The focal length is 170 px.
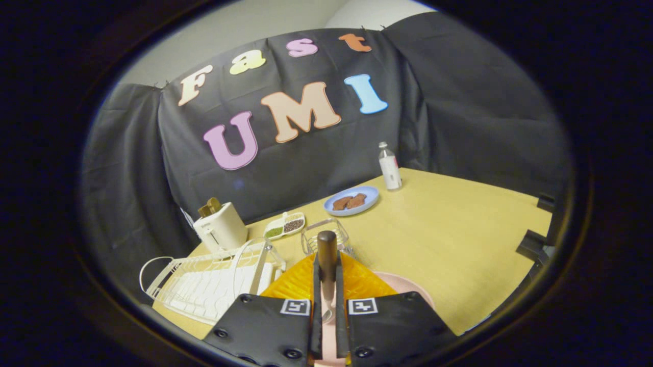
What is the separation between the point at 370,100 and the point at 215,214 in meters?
1.00

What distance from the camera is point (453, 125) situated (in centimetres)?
73.5

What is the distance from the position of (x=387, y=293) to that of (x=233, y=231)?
1.772 feet

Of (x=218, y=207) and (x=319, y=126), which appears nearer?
(x=218, y=207)

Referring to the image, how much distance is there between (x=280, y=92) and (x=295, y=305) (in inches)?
38.98

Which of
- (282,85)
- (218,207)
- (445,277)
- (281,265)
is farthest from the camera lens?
(282,85)

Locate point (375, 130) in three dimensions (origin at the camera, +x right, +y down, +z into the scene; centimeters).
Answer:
(25.4, -39.2, 87.7)

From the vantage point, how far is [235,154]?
0.77 metres

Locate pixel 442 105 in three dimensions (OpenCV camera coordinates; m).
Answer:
(0.693, -0.609, 0.740)

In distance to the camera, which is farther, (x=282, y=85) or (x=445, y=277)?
(x=282, y=85)

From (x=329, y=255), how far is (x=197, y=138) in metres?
1.04

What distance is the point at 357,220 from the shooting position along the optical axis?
502 mm

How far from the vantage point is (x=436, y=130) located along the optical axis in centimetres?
89.4

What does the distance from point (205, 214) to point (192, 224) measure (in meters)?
0.53

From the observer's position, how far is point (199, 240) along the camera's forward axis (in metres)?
0.74

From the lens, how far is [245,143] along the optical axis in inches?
30.11

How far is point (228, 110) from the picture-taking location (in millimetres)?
693

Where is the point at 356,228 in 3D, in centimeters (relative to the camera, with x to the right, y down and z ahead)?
(7.1, 12.3, 46.1)

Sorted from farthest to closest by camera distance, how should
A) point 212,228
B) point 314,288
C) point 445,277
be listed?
point 212,228 → point 445,277 → point 314,288

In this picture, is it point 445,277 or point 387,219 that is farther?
point 387,219

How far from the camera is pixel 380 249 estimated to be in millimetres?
330

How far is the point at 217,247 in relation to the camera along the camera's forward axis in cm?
40.9

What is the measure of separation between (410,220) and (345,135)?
0.65 m
